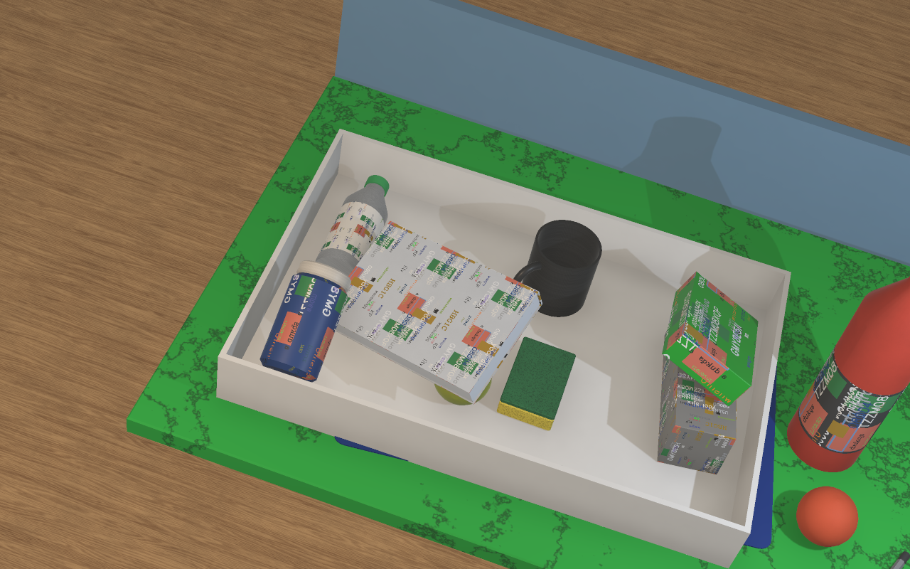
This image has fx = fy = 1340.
**Question:** Camera-to-box seen at (712, 339) range? In m, please. Roughly is fine.
**Answer:** 1.5 m

**Question:** Depth to the sponge seen at (536, 383), please. In m, please. Roughly is fine.
**Answer:** 1.6 m

**Question:** For my depth test, please say which of point (271, 54) and the mug seen at (557, 279) is the farther object.
**Answer:** point (271, 54)

**Question:** What's the depth to point (832, 35)? In m, please. Roughly is fine.
**Answer:** 3.4 m

**Question:** Taking point (372, 529) as the reference, how far behind it is point (109, 82) in depth? In m, please. Roughly is fine.
**Answer:** 0.6 m

